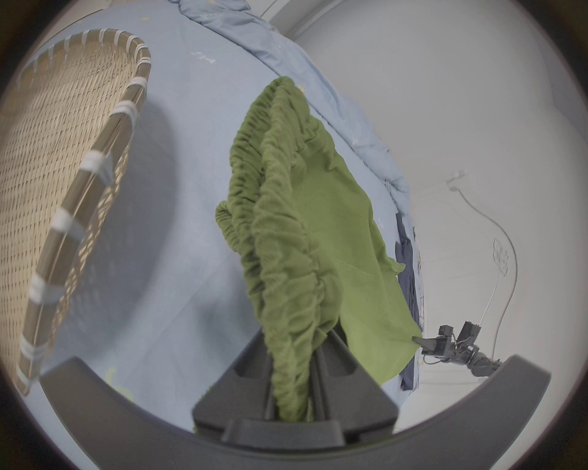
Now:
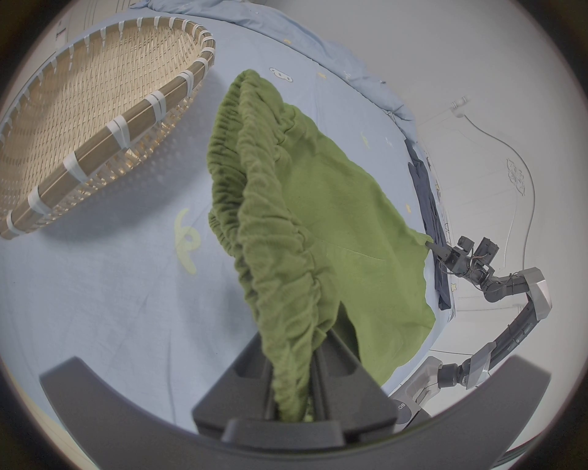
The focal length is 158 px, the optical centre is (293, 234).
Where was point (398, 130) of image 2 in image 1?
[392, 202]
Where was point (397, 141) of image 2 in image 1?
[389, 217]
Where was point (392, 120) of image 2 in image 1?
[388, 190]
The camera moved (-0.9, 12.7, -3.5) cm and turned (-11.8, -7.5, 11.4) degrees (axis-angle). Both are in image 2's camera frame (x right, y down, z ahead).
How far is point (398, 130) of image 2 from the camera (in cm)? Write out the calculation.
Match in image 1: (392, 202)
Lens distortion: too large to triangulate
Depth ≈ 61.3 cm
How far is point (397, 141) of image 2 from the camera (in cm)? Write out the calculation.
Match in image 1: (389, 217)
Lens distortion: too large to triangulate
Depth ≈ 52.5 cm
